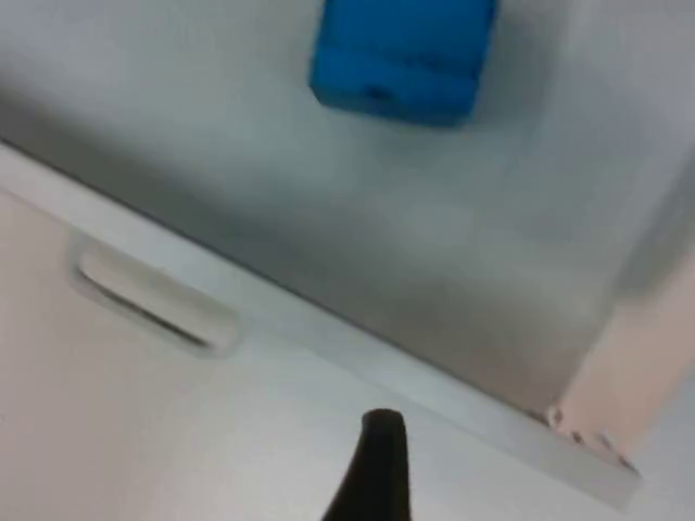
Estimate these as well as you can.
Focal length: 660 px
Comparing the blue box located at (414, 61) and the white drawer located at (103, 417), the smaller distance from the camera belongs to the blue box.
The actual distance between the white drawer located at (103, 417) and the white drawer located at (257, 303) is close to 10 cm.
